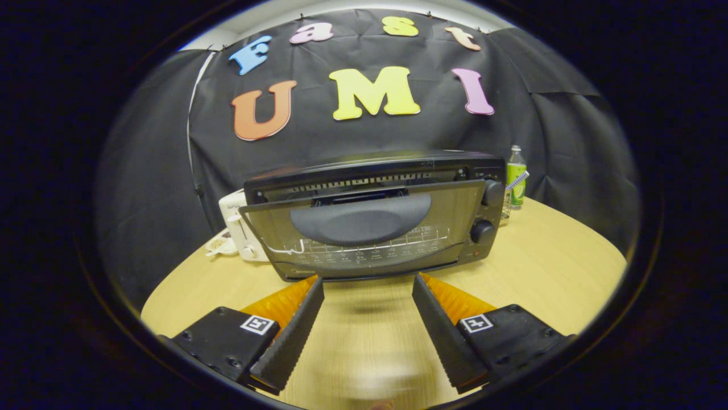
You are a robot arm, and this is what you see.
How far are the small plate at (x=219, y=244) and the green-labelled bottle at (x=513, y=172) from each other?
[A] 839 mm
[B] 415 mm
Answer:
A
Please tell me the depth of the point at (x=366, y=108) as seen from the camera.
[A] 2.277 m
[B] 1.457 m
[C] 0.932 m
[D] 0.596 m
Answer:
D
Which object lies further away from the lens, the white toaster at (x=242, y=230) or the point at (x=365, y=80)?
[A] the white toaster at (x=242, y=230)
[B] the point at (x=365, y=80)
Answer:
B
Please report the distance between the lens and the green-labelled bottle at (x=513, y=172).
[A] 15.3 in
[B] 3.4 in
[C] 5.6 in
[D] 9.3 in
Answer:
A
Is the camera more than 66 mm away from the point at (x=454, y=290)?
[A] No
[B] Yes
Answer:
B
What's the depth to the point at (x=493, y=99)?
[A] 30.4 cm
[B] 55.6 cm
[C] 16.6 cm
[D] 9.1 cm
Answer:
B
